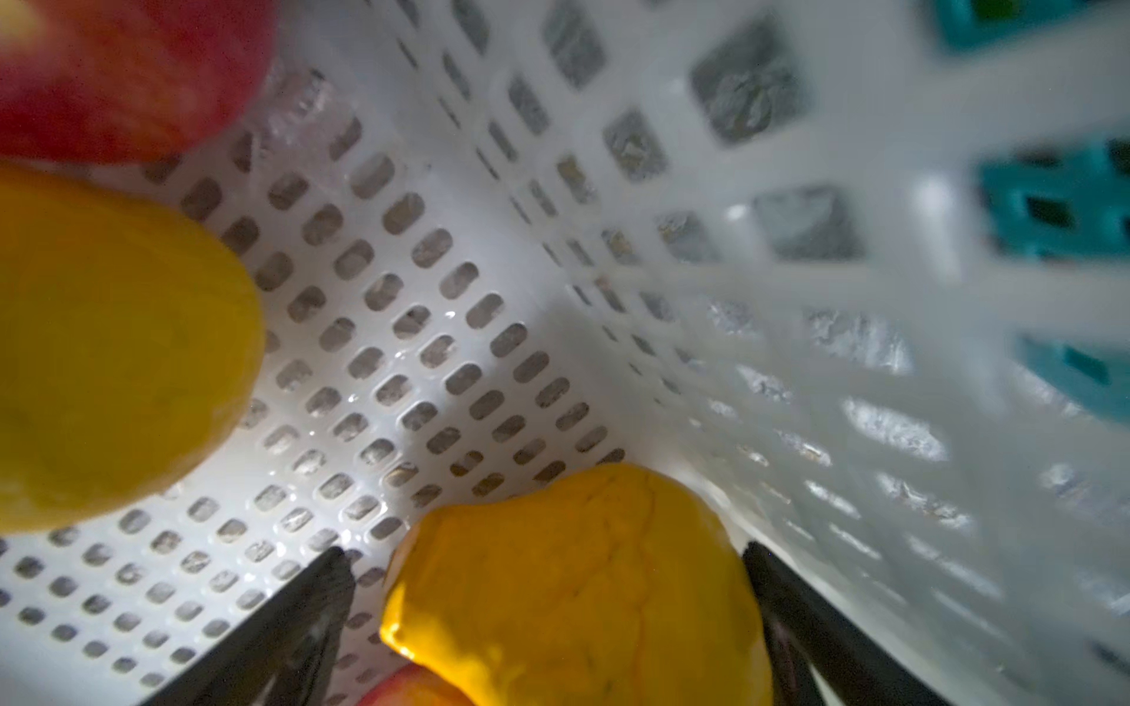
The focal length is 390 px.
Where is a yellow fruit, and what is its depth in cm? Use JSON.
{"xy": [571, 594], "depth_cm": 8.2}
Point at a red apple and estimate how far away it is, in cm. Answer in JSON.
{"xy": [174, 82], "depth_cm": 5.3}
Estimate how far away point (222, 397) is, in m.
0.071
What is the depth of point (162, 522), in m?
0.113
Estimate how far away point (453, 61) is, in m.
0.054
